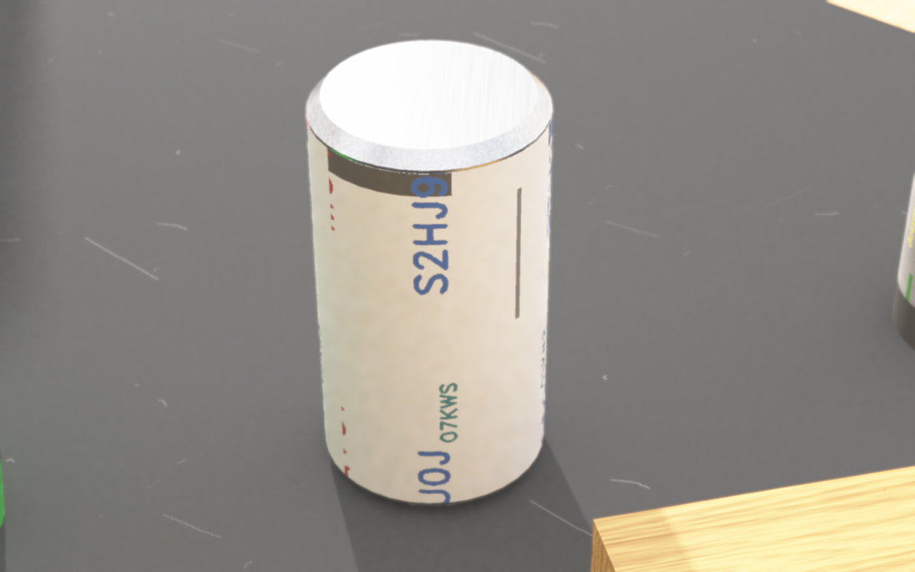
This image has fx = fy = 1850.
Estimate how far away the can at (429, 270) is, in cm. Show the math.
Physical span ≈ 13.3 cm
Edge pixels: (429, 41), (429, 505)
Apparent span = 505 - 41 = 464 px
Distance = focal length * physical span / apparent span = 1850 * 13.3 / 464 = 53.0 cm
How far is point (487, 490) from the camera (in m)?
0.537
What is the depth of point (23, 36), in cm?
78.1
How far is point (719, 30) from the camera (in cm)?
78.2
